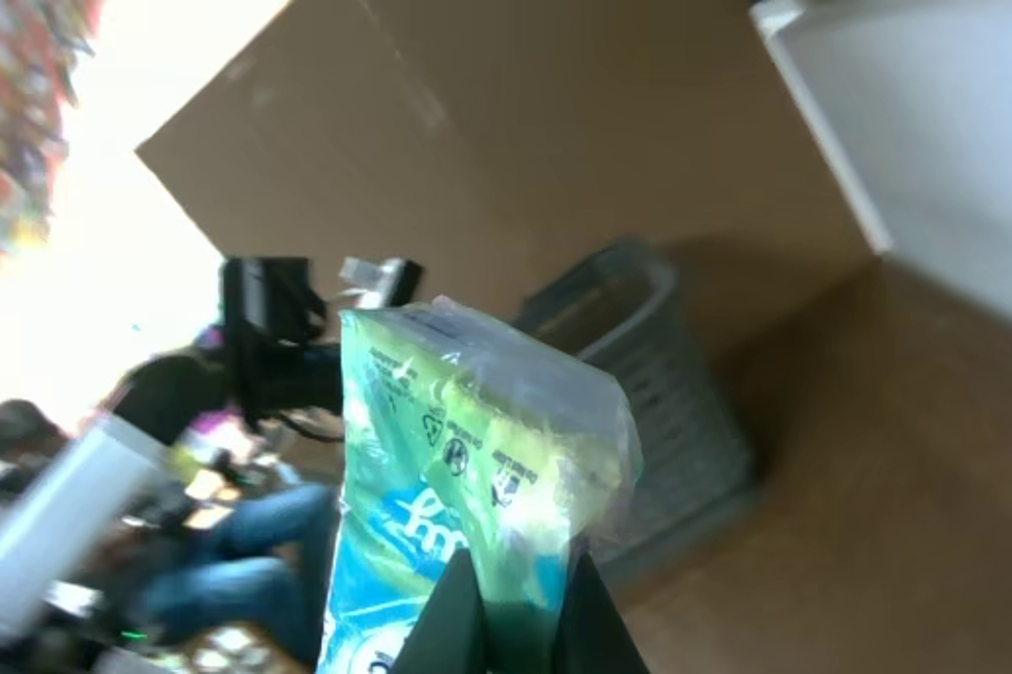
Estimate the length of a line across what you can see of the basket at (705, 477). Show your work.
Actual span: about 37.5 cm
Edge pixels: (574, 267), (688, 543)
Span in pixels = sqrt((688 - 574)^2 + (543 - 267)^2) = 299 px
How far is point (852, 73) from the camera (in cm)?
69.4
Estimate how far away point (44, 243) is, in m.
2.597
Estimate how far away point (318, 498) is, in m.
1.748
